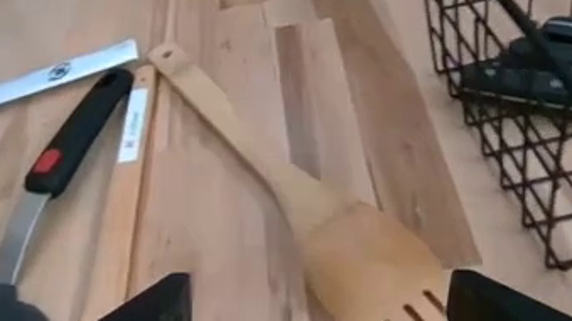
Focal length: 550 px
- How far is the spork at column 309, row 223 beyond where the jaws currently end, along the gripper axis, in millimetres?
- approximately 174 mm
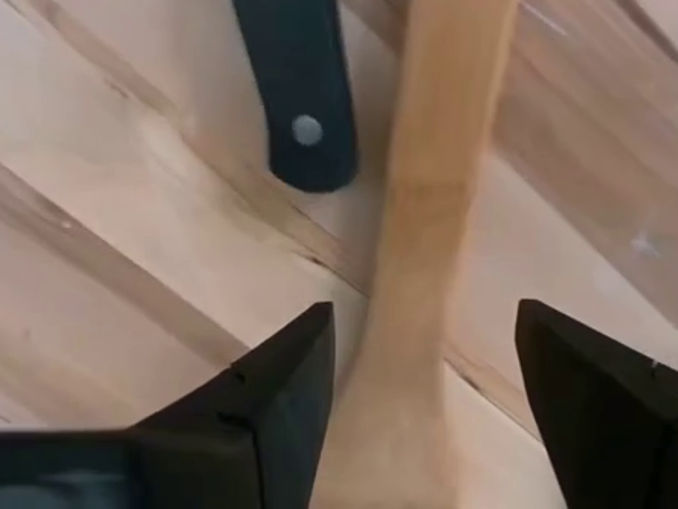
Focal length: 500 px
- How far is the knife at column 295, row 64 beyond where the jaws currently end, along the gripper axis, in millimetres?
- approximately 24 mm
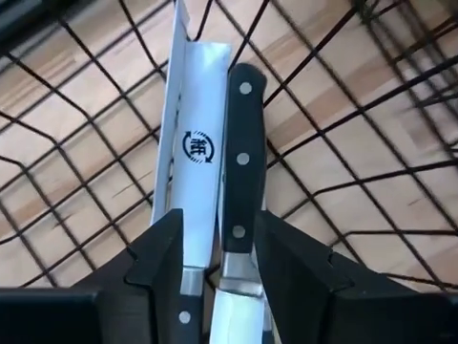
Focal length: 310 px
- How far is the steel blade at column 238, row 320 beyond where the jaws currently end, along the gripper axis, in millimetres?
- approximately 24 mm
